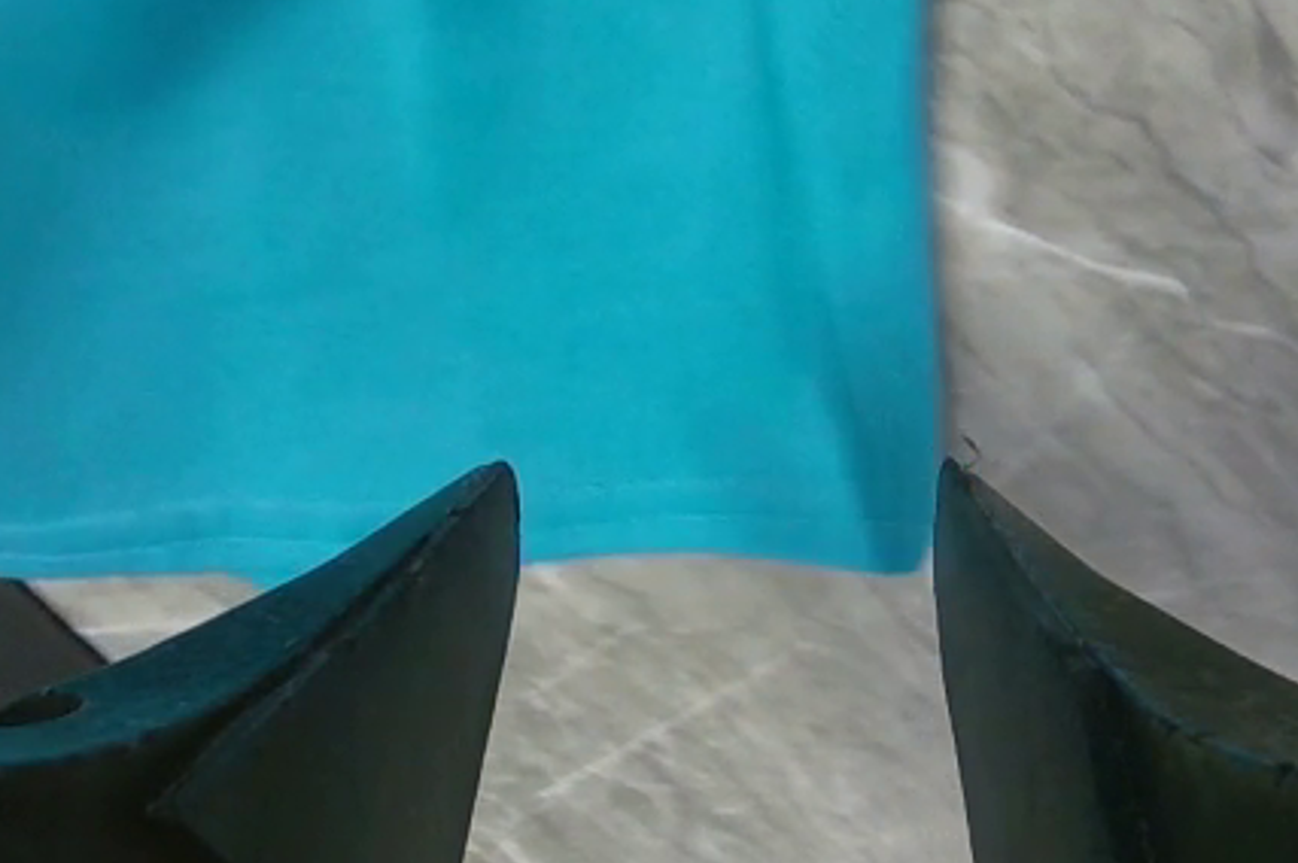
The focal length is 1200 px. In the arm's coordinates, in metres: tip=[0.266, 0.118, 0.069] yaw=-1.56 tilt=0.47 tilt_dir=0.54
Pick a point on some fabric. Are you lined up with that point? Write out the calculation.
Fabric: at (363, 80)
Spot straight below the gripper: (819, 308)
Error right in the image ≈ -0.073 m
Error up in the image ≈ 0.036 m
Image right, in the arm's axes = (cos(yaw), sin(yaw)) = (cos(-1.56), sin(-1.56)) = (0.011, -1.000)
Image up, in the arm's axes = (-sin(yaw), cos(yaw)) = (1.000, 0.011)
Move = error right × image right + error up × image up = -0.073 × (0.011, -1.000) + 0.036 × (1.000, 0.011) = (0.035, 0.073) m
New position = tip + move = (0.266, 0.118) + (0.035, 0.073) = (0.301, 0.191) m
Length of the move = √(0.035² + 0.073²) = 0.081 m
Lined up (within 0.02 m)? 0.081 ≥ 0.02, so no
